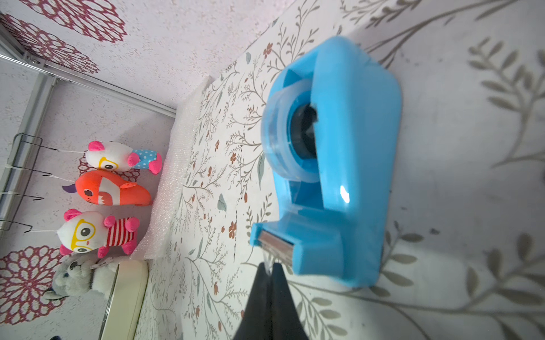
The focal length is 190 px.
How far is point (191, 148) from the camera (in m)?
0.441
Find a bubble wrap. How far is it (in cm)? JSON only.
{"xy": [150, 249], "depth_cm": 50.7}
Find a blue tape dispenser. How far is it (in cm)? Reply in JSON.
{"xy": [332, 114], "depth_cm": 7.1}
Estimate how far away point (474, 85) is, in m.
0.072
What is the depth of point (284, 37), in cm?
19.9
